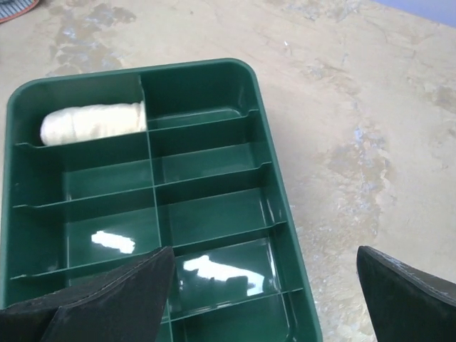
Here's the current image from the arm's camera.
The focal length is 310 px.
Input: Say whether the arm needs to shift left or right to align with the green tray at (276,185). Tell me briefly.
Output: My answer: right.
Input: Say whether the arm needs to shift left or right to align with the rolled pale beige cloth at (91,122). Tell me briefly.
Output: My answer: left.
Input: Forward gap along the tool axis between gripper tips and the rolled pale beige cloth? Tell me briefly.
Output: Around 185mm forward.
